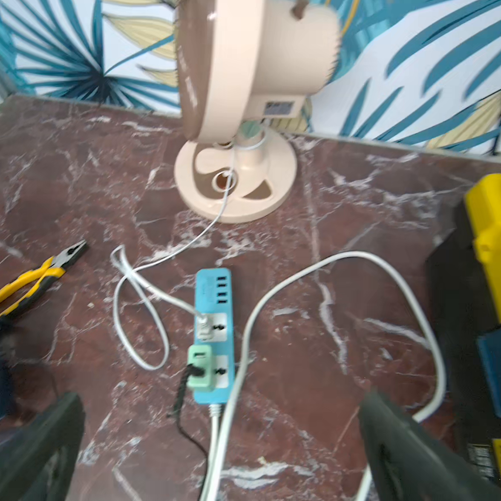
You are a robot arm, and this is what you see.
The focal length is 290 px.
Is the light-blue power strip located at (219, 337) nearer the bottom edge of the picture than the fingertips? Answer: No
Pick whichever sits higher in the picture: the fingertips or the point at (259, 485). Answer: The fingertips
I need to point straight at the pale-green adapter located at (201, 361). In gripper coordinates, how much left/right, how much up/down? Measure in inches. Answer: 0.9 inches left; 6.2 inches down
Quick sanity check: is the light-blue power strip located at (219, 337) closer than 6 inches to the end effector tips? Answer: No
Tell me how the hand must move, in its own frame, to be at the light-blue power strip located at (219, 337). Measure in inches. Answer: 0.1 inches left; 6.9 inches down; 8.3 inches forward
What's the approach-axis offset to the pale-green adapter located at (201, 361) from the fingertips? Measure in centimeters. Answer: Approx. 15.9 centimeters
